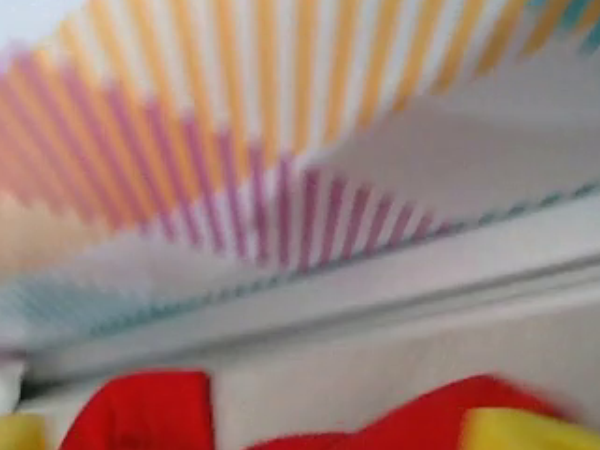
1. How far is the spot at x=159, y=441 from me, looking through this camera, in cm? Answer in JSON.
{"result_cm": 34.1}
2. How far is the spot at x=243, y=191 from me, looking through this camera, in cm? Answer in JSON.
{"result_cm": 24.6}
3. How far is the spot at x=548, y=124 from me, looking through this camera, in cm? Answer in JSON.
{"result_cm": 20.6}
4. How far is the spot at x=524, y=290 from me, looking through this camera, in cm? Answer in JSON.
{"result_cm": 25.2}
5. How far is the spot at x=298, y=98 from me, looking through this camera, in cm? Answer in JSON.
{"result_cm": 18.9}
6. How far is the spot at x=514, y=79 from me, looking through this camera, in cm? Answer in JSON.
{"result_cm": 18.4}
